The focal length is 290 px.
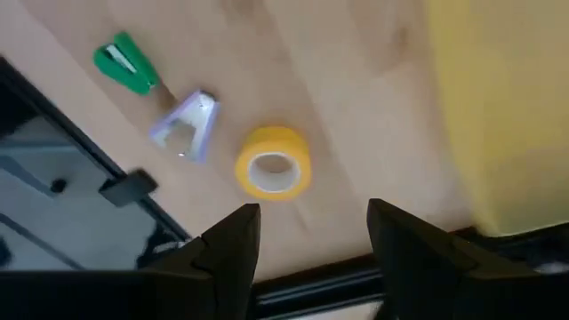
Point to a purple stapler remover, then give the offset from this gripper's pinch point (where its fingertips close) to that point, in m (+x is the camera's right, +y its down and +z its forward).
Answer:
[187, 126], offset (-0.087, -0.046, 0.114)

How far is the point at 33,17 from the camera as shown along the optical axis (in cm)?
19.0

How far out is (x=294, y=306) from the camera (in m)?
0.37

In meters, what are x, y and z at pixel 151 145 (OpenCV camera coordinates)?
(-0.117, -0.014, 0.249)

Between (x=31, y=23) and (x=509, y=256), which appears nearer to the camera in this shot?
(x=31, y=23)

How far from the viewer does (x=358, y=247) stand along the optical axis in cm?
32.9

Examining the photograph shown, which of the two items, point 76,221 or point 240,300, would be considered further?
point 76,221

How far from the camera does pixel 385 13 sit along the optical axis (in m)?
0.18

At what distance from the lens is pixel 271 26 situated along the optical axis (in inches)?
7.50

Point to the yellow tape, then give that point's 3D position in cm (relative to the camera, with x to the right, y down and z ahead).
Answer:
(273, 164), at (-1.1, 0.2, 25.8)

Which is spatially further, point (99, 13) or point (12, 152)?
point (12, 152)

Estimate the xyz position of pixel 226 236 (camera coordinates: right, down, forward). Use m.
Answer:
(-0.015, 0.019, 0.073)

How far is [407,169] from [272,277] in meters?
0.22

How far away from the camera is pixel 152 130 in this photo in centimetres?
22.4

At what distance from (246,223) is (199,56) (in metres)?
0.16

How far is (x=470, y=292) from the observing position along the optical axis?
5.5cm

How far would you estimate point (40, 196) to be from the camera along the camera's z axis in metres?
0.29

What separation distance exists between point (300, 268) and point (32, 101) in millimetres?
313
